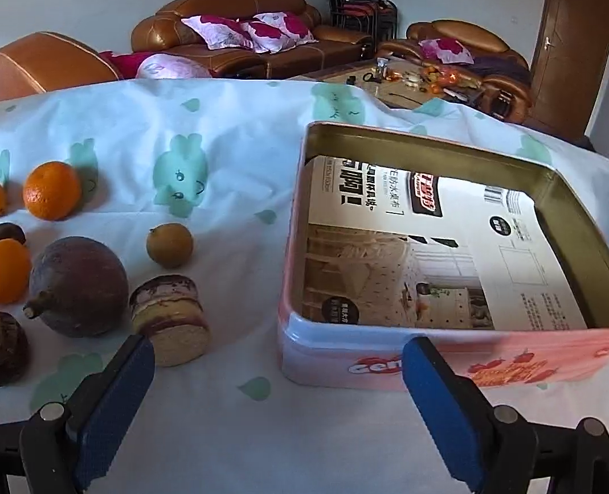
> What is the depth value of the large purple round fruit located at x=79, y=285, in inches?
around 4.9 inches
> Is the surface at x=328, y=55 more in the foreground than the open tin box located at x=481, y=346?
no
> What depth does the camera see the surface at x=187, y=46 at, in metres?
around 1.945 metres
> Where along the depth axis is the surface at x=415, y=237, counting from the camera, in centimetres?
around 20.5 centimetres
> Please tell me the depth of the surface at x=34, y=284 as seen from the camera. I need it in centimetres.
around 12.3 centimetres
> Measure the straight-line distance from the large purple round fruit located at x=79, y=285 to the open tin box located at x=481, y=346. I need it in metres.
around 0.167 metres
